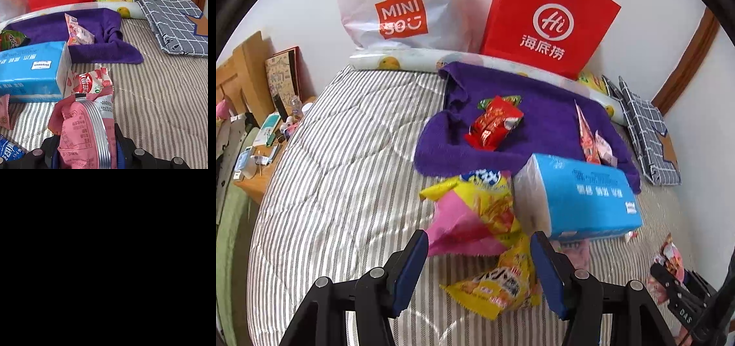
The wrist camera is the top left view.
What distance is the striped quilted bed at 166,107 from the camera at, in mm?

Roughly 190 mm.

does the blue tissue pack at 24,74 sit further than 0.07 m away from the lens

yep

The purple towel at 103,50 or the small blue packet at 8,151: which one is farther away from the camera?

The purple towel is the more distant one.

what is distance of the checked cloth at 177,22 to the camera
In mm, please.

Close to 314 mm.

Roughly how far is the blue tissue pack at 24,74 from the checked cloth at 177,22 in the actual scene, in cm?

About 39.3 cm, straight-line.

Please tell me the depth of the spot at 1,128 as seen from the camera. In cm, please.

Its depth is about 15.6 cm.

